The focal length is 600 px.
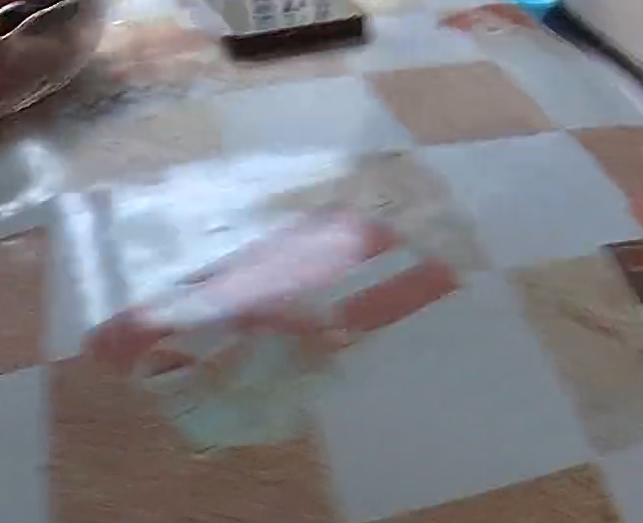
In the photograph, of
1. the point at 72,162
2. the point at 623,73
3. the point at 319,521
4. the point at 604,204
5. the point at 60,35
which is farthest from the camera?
the point at 623,73

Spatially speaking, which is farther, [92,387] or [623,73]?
[623,73]

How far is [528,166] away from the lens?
21.2cm

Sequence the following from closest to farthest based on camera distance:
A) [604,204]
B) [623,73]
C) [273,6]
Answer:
[604,204]
[273,6]
[623,73]

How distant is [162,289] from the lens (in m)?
0.17

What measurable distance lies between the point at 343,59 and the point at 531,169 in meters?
0.11

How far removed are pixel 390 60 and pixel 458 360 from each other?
0.556 ft

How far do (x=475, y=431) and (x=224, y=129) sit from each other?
0.15 meters

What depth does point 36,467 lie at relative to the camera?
0.13 metres

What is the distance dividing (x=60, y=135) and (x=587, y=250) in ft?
0.68

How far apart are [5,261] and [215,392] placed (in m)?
0.09

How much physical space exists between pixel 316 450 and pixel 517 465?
1.89 inches

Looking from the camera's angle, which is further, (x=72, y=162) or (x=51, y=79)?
(x=51, y=79)

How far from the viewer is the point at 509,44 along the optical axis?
0.28 metres

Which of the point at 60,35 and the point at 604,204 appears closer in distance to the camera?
the point at 604,204

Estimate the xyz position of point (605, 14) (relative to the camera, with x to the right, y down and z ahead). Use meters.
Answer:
(0.809, -0.747, 1.474)

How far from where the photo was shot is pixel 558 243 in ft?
0.60

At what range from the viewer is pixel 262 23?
0.29 m

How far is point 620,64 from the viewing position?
1.51m

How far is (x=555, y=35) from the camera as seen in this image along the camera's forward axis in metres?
0.30

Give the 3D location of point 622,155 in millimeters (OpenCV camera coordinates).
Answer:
(121, -50, 219)

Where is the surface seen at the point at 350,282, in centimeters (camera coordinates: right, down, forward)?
(0.8, 0.6, 17.0)

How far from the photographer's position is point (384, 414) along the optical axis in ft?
0.46
